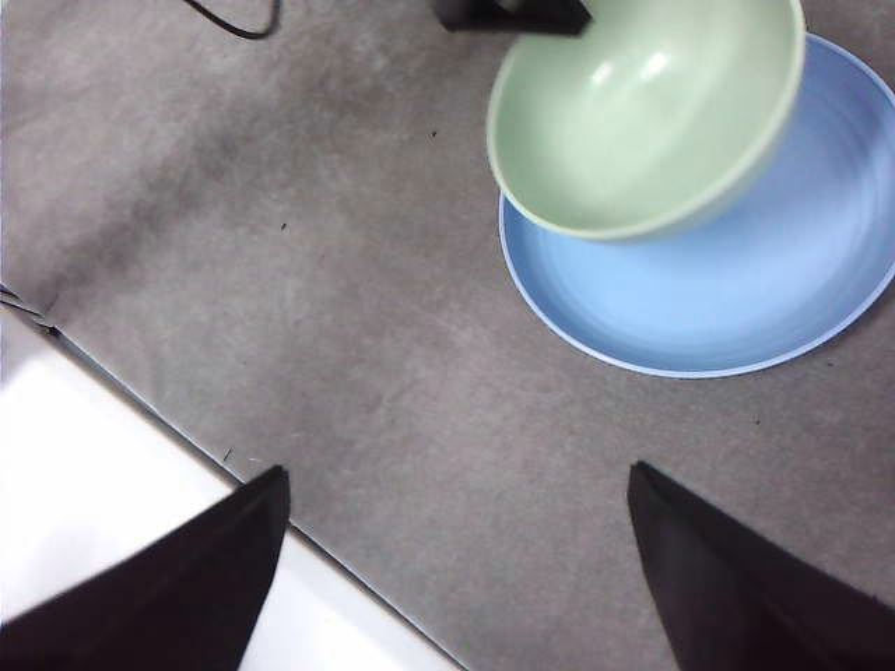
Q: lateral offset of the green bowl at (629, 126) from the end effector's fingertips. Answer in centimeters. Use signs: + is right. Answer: 8.8
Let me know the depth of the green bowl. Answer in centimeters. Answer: 32.5
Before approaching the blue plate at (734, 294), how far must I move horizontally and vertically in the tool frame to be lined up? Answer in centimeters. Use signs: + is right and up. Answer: [14.0, -2.6]
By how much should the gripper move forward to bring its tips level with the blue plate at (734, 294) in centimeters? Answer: 20.4
